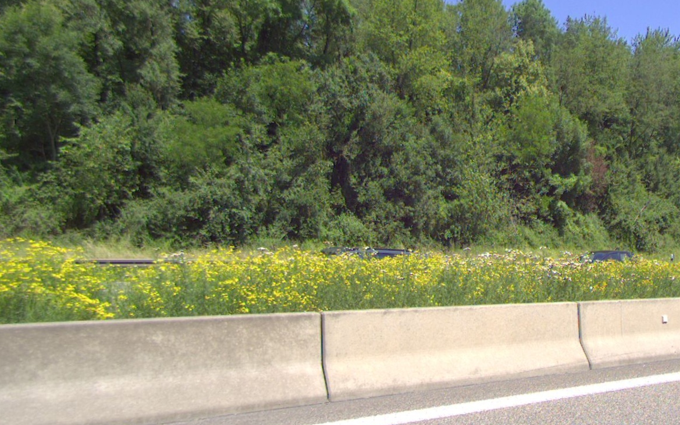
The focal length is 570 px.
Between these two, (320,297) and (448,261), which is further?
(448,261)

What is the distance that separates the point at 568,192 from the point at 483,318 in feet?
136

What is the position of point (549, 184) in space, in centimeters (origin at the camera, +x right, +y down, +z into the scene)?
(1735, -226, 4572)

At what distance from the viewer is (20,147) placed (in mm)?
33741

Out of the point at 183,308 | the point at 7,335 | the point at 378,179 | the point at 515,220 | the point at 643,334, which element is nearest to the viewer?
the point at 7,335

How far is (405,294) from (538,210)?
3999 centimetres

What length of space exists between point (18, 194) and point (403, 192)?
20846 mm

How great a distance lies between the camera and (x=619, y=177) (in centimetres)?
4721

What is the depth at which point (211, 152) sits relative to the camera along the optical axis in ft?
108

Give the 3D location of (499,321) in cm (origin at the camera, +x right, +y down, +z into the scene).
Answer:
(188, 123, 654)

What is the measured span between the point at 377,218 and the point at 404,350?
30.4 metres

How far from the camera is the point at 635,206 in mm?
45303

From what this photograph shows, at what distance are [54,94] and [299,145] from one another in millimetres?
13832

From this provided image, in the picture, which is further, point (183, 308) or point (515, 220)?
point (515, 220)

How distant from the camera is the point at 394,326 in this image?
5.99m

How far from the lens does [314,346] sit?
18.5 ft

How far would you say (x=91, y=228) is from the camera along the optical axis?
3104 cm

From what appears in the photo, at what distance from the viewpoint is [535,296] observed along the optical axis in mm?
7351

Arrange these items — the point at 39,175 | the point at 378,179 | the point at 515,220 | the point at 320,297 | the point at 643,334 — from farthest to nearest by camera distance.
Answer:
the point at 515,220, the point at 378,179, the point at 39,175, the point at 643,334, the point at 320,297

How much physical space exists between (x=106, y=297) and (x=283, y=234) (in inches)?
1059

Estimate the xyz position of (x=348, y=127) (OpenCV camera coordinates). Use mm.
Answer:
(625, -5306, 38285)

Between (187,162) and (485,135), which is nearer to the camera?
(187,162)

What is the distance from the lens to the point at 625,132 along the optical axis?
63.0m
